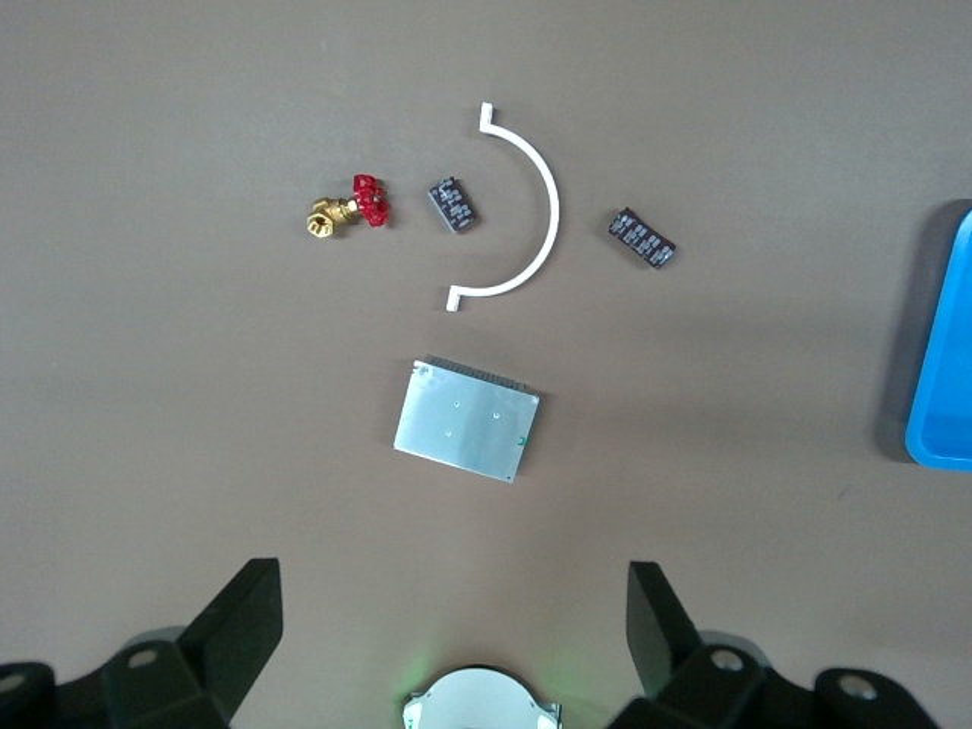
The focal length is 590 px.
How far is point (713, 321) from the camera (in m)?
0.59
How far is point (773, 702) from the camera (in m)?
0.10
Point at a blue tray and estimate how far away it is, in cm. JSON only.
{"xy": [939, 424], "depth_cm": 60.0}
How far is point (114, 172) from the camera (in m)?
0.60
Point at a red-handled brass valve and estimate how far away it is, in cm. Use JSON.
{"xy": [366, 204], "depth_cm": 55.0}
